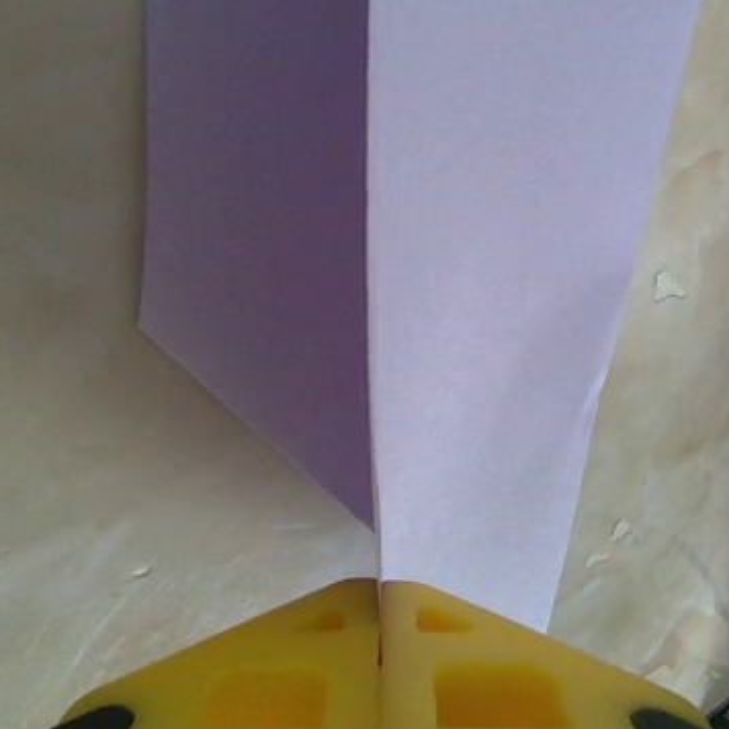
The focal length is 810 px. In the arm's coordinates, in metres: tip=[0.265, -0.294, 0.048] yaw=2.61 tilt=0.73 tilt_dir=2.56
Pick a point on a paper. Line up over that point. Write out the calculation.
Paper: at (531, 179)
Spot straight below the gripper: (224, 482)
Offset right in the picture ≈ 0.044 m
Offset up in the picture ≈ 0.040 m
Picture right, in the arm's axes = (cos(yaw), sin(yaw)) = (cos(2.61), sin(2.61)) = (-0.862, 0.507)
Picture up, in the arm's axes = (-sin(yaw), cos(yaw)) = (-0.507, -0.862)
Move = offset right · picture right + offset up · picture up = 0.044 · (-0.862, 0.507) + 0.040 · (-0.507, -0.862) = (-0.058, -0.012) m
Goal = tip + move = (0.265, -0.294) + (-0.058, -0.012) = (0.207, -0.306) m
Length of the move = √((-0.058)² + (-0.012)²) = 0.059 m
Lined up before moving (within 0.02 m)? 0.059 ≥ 0.02, so no
